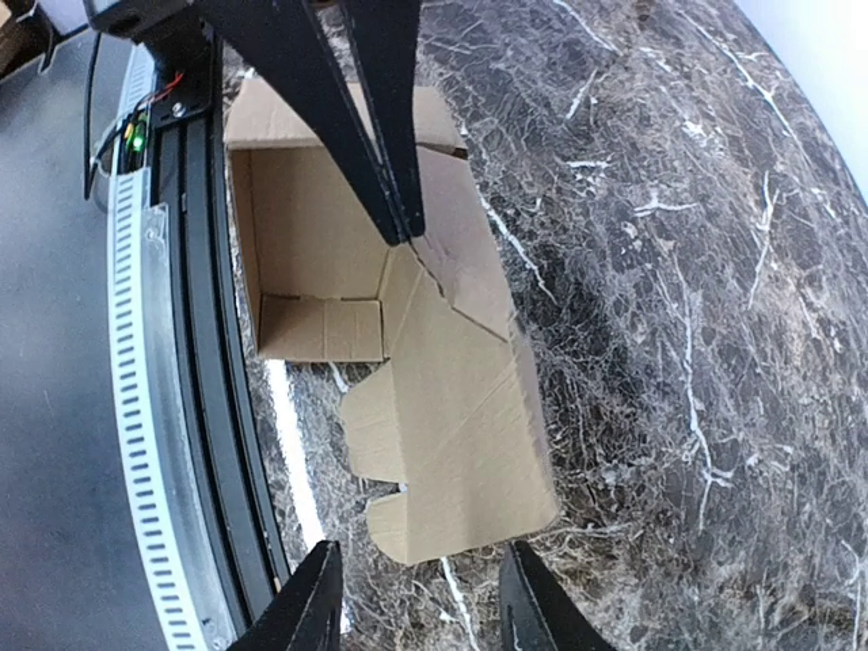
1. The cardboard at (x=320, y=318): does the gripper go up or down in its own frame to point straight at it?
Down
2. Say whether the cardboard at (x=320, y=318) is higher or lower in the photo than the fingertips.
Higher
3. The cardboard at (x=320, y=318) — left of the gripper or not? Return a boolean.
True
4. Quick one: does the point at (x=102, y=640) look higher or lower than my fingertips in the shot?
Lower
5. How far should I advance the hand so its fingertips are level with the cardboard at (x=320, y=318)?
About 23.5 cm
